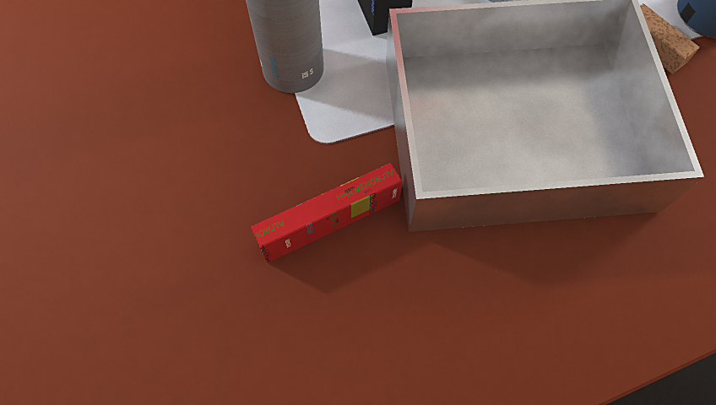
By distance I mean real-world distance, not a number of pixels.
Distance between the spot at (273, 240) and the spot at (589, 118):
0.241 meters
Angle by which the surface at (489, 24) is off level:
90°
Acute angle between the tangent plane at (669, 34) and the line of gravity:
90°
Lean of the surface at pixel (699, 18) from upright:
0°
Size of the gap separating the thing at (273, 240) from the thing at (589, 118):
0.003 meters
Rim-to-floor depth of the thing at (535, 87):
0.048 meters
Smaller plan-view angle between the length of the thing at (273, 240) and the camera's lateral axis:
27°
